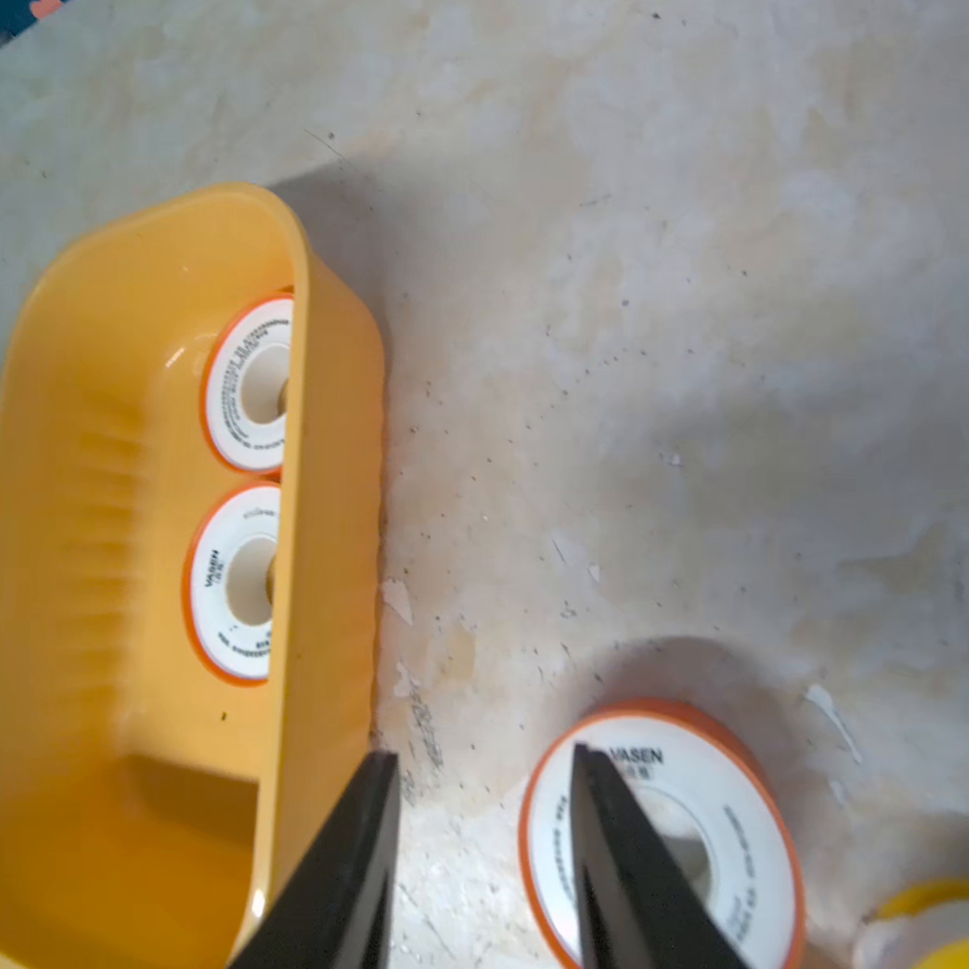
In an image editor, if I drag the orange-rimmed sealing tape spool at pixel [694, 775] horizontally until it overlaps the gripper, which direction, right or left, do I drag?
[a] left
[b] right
[a]

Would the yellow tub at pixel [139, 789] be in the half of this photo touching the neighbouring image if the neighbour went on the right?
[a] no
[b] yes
[a]

